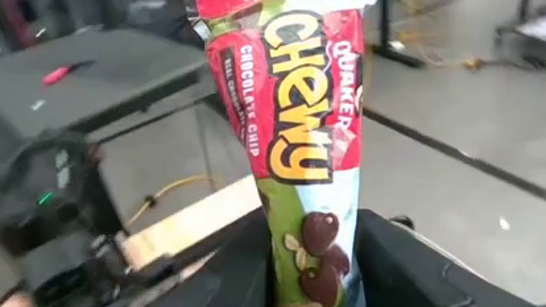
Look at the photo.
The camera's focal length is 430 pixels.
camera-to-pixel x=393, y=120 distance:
2.5 metres.
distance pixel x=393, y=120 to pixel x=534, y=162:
0.8 metres.
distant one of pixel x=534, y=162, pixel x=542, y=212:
Pixel x=534, y=162.
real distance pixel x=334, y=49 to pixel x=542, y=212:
2.0 metres.
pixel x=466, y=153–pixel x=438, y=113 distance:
0.4 metres.
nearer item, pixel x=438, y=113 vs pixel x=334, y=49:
Pixel x=334, y=49.
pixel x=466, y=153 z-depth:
2.1 metres.
